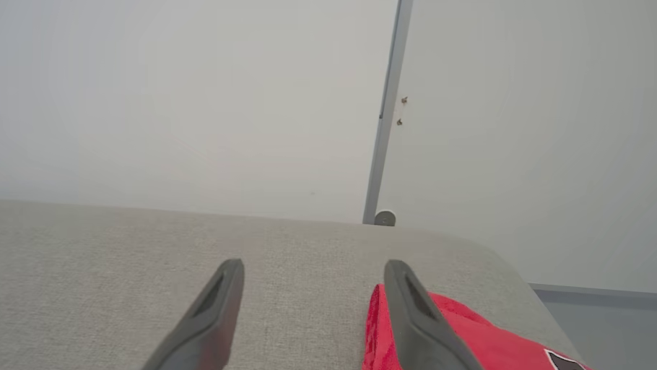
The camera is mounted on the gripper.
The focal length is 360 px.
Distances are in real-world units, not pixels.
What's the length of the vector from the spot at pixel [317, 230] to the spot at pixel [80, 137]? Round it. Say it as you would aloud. forty-six centimetres
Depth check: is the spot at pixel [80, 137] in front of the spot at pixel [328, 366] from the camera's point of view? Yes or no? no
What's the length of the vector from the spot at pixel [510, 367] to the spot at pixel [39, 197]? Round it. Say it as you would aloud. seventy-eight centimetres
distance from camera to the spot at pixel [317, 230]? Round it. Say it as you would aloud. forty-five centimetres
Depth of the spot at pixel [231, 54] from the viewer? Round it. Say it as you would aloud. fifty-six centimetres
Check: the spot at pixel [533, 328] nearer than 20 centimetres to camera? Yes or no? no
